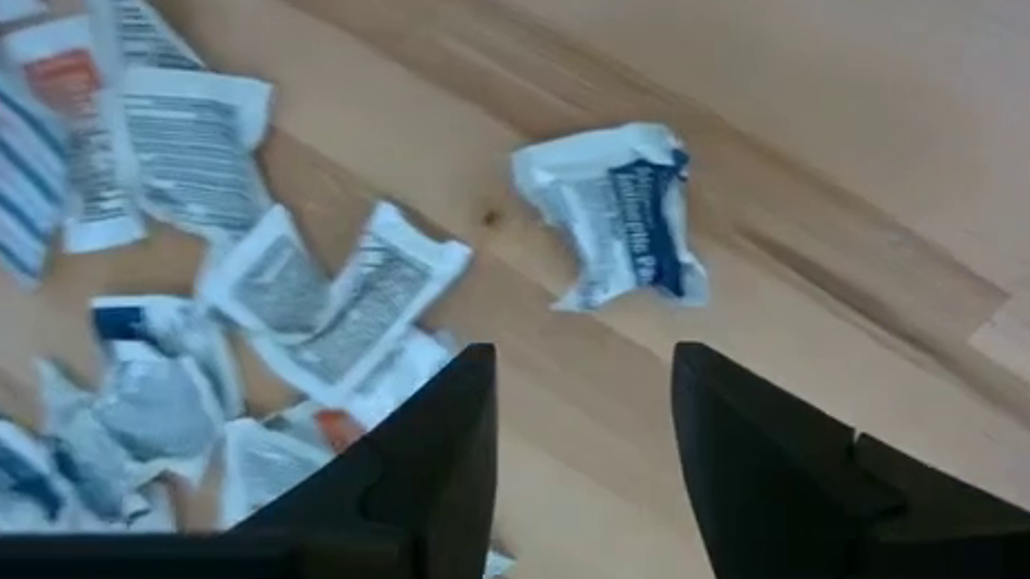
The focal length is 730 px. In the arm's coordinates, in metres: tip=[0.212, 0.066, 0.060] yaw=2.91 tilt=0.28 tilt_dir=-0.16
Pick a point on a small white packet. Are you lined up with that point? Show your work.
Small white packet: pixel (603, 177)
Spot straight below the gripper: (659, 233)
Offset right in the picture ≈ -0.014 m
Offset up in the picture ≈ 0.013 m
Picture right, in the arm's axes = (cos(yaw), sin(yaw)) = (cos(2.91), sin(2.91)) = (-0.973, 0.230)
Picture up, in the arm's axes = (-sin(yaw), cos(yaw)) = (-0.230, -0.973)
Move = offset right · picture right + offset up · picture up = -0.014 · (-0.973, 0.230) + 0.013 · (-0.230, -0.973) = (0.011, -0.016) m
New position = tip + move = (0.212, 0.066) + (0.011, -0.016) = (0.223, 0.050) m
Length of the move = √(0.011² + (-0.016)²) = 0.019 m
Lined up (within 0.02 m)? 0.019 < 0.02, so yes
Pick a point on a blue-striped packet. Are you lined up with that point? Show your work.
Blue-striped packet: pixel (14, 197)
Spot straight below the gripper: (659, 233)
Offset right in the picture ≈ -0.181 m
Offset up in the picture ≈ -0.002 m
Picture right, in the arm's axes = (cos(yaw), sin(yaw)) = (cos(2.91), sin(2.91)) = (-0.973, 0.230)
Picture up, in the arm's axes = (-sin(yaw), cos(yaw)) = (-0.230, -0.973)
Move = offset right · picture right + offset up · picture up = -0.181 · (-0.973, 0.230) + (-0.002) · (-0.230, -0.973) = (0.177, -0.040) m
New position = tip + move = (0.212, 0.066) + (0.177, -0.040) = (0.389, 0.026) m
Length of the move = √(0.177² + (-0.040)²) = 0.181 m
Lined up (within 0.02 m)? 0.181 ≥ 0.02, so no
